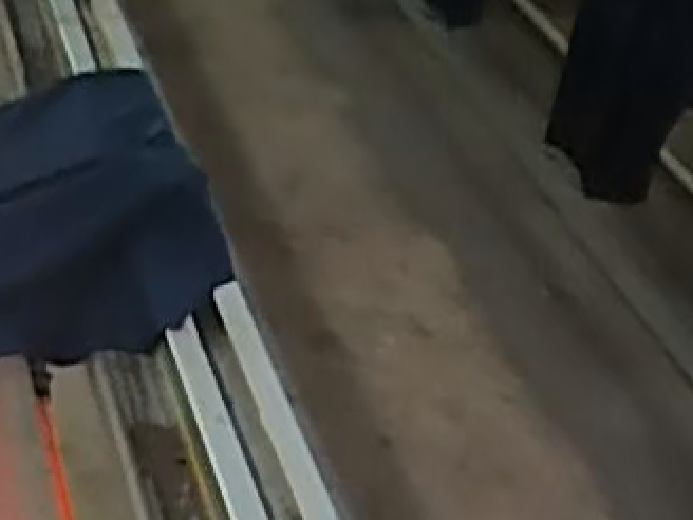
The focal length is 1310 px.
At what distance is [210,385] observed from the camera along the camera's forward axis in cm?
66.1

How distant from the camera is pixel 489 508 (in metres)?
1.705

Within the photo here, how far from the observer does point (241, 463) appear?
2.090 ft

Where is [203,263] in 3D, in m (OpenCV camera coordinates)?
(-0.081, 0.002, 0.740)

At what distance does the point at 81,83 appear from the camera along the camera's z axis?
0.843 m

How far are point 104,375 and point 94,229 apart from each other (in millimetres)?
82

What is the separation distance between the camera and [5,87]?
0.945 meters

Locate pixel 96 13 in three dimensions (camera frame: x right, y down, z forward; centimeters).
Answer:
(-18.4, -18.2, 95.5)

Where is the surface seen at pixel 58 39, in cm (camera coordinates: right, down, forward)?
(-20.7, -15.9, 92.8)

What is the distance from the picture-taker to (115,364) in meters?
0.713

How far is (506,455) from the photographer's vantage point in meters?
1.786

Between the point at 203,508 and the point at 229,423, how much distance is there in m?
0.046

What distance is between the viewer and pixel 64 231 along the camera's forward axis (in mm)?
722

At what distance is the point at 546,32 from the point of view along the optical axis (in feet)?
6.977
